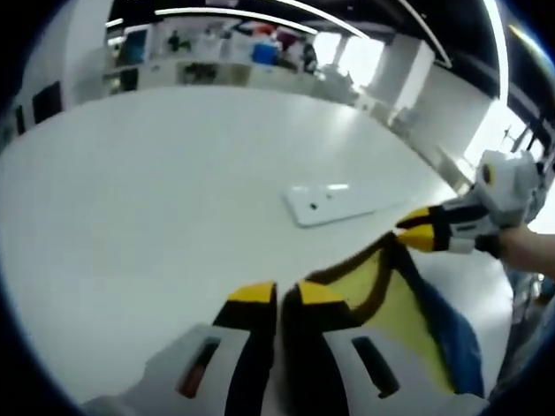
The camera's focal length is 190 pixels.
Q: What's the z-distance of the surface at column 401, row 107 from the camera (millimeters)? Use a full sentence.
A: The surface at column 401, row 107 lies at roughly 3016 millimeters from the camera.
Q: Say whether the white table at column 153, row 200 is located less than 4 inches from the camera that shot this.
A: no
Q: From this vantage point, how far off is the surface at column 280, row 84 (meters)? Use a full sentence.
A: The z-distance from the camera to the surface at column 280, row 84 is 1.734 meters.
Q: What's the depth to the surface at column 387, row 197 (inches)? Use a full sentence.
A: Measured from the camera, the surface at column 387, row 197 is 11.8 inches away.
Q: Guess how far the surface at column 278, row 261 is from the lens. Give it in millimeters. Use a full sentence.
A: From where the picture was taken, the surface at column 278, row 261 is about 171 millimeters away.
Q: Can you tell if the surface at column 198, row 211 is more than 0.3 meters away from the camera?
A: no
